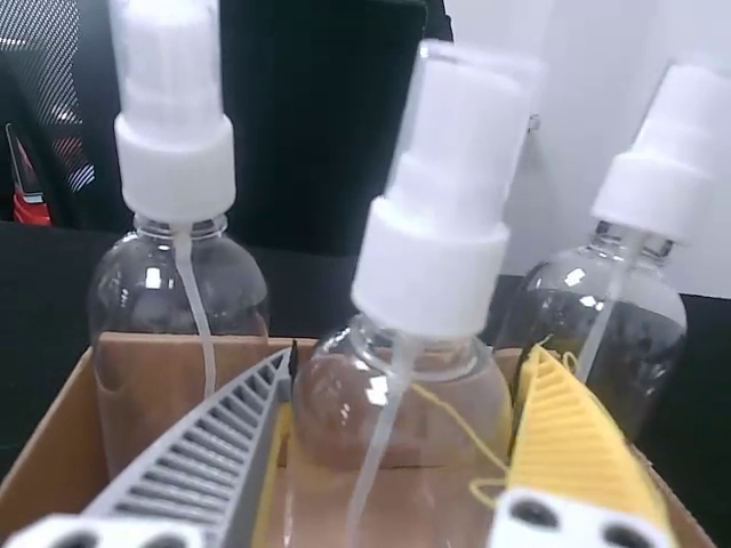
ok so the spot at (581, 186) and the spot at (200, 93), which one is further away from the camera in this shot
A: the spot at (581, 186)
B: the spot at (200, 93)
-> A
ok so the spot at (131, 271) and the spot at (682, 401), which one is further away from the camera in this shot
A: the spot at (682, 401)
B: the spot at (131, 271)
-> A
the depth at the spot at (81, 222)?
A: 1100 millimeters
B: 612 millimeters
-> B
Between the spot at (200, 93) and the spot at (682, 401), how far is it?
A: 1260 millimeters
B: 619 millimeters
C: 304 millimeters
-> C
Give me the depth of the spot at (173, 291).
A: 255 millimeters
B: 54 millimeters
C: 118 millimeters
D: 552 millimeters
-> C
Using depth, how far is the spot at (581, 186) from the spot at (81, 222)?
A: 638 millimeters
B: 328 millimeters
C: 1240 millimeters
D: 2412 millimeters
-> C
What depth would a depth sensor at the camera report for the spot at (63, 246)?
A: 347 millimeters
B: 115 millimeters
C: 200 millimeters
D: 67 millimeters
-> A
